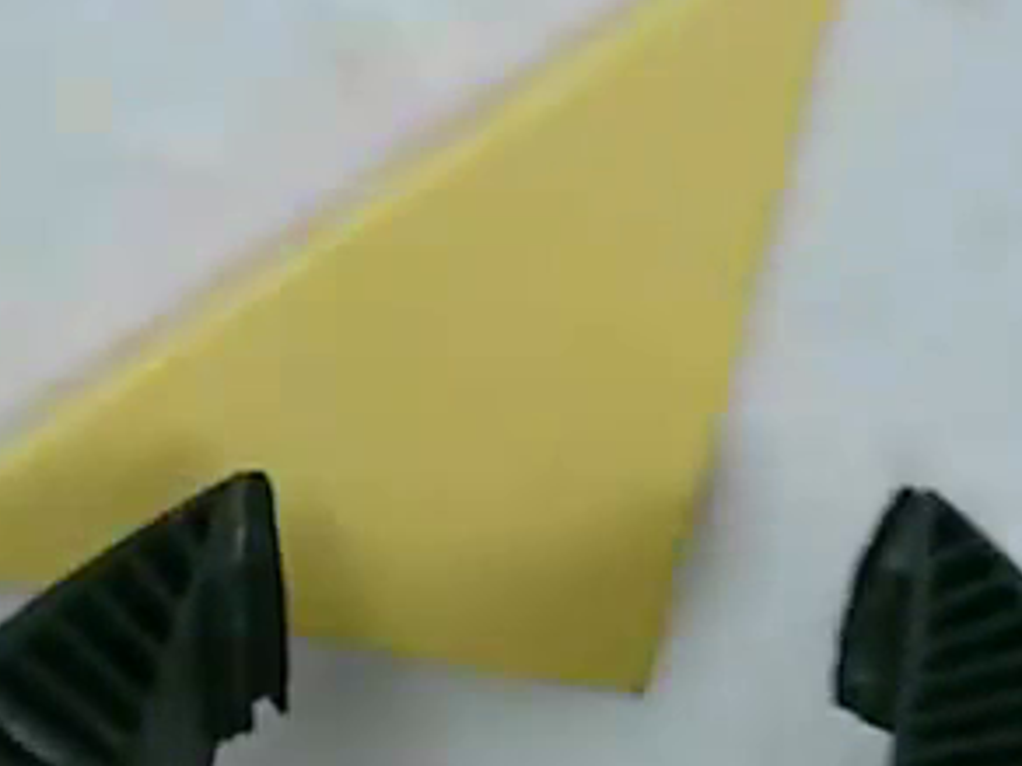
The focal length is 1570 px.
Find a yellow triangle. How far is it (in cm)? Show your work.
Location: (474, 376)
Edges: (361, 205), (657, 634)
Apparent size = √((657 − 361)² + (634 − 205)²) = 521 px
True size ≈ 4.6 cm
Distance from the camera = focal length × true size ÷ apparent size = 1570 × 4.6 ÷ 521 = 13.9 cm
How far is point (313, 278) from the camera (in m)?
0.134
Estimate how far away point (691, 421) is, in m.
0.134
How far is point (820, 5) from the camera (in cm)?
12.3
